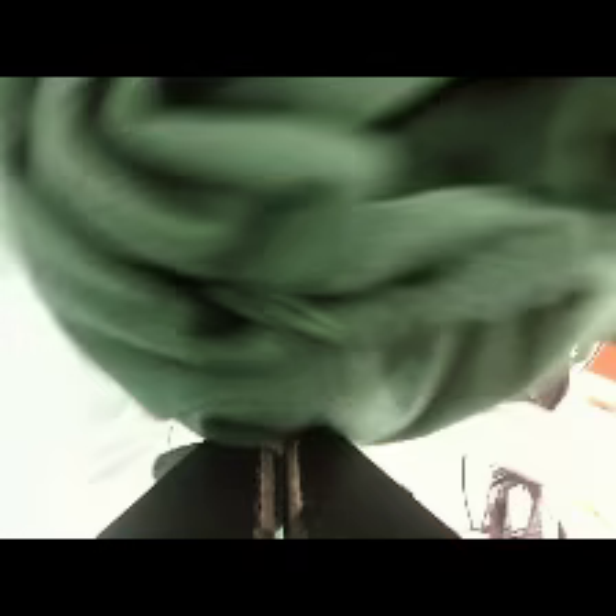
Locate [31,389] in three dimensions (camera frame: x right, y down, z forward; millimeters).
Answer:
(-68, 19, 175)

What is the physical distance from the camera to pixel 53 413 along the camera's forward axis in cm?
18.5

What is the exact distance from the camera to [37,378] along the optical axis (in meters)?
0.174

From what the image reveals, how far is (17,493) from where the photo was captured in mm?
187

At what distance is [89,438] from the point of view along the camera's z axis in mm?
202

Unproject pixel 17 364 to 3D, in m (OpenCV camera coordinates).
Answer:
(-0.068, 0.012, 0.168)

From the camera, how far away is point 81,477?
20.5 centimetres

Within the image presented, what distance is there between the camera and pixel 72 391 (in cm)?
18.7

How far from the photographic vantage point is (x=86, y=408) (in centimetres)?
19.4

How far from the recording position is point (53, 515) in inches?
7.88

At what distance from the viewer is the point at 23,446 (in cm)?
18.2
